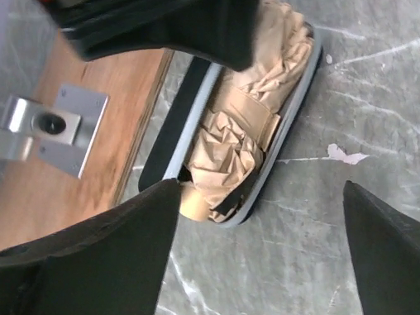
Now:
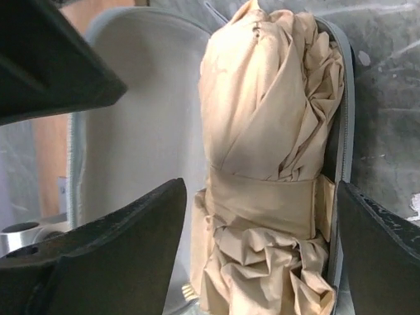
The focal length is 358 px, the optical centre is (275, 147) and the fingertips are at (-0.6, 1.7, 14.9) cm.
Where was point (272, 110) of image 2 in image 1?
[258, 49]
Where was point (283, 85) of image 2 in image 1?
[269, 39]
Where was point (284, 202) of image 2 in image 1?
[247, 110]
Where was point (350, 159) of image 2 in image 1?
[295, 105]
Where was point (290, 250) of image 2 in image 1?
[239, 138]
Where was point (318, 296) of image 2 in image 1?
[243, 169]
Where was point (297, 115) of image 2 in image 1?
[271, 61]
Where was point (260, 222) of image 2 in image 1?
[228, 113]
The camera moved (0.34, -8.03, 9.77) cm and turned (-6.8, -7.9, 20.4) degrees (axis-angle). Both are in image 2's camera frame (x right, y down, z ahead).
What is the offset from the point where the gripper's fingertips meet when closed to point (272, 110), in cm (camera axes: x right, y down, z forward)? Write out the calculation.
Match in image 1: (258, 49)
Lens distortion: small
Without the rotation = (258, 49) rotated by (6.8, 7.9, -20.4) degrees = (265, 7)
Disparity in y = 7 - 110 = -103 px
Pixels from centre = 7 - 147 = -140 px
Depth = (focal length * move down - pixels from centre * move ahead) / disparity = (358 * (-8.03) - (-140) * 9.77) / (-103) = (-2874.74 - (-1367.8)) / (-103) = -1506.94 / (-103) = 14.6 cm
Right of the camera = (x - centre x) * depth / focal length = (272 - 275) * 14.6 / 358 = -0.1 cm
Down from the camera = (y - centre y) * depth / focal length = (110 - 147) * 14.6 / 358 = -1.5 cm
Offset = (right, down, depth) - fingertips = (-0.1, -1.5, 14.6) - (-0.6, 1.7, 14.9) = (0.5, -3.2, -0.3) cm
Between the fingers? no
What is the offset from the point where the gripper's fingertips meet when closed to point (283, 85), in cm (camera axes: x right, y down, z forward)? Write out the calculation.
Match in image 1: (269, 39)
Lens distortion: small
Without the rotation = (269, 39) rotated by (6.8, 7.9, -20.4) degrees = (272, -8)
Disparity in y = -8 - 85 = -93 px
Pixels from centre = -8 - 147 = -155 px
Depth = (focal length * move down - pixels from centre * move ahead) / disparity = (358 * (-8.03) - (-155) * 9.77) / (-93) = (-2874.74 - (-1514.35)) / (-93) = -1360.39 / (-93) = 14.6 cm
Right of the camera = (x - centre x) * depth / focal length = (283 - 275) * 14.6 / 358 = 0.3 cm
Down from the camera = (y - centre y) * depth / focal length = (85 - 147) * 14.6 / 358 = -2.5 cm
Offset = (right, down, depth) - fingertips = (0.3, -2.5, 14.6) - (-0.6, 1.7, 14.9) = (0.9, -4.2, -0.3) cm
Between the fingers? no
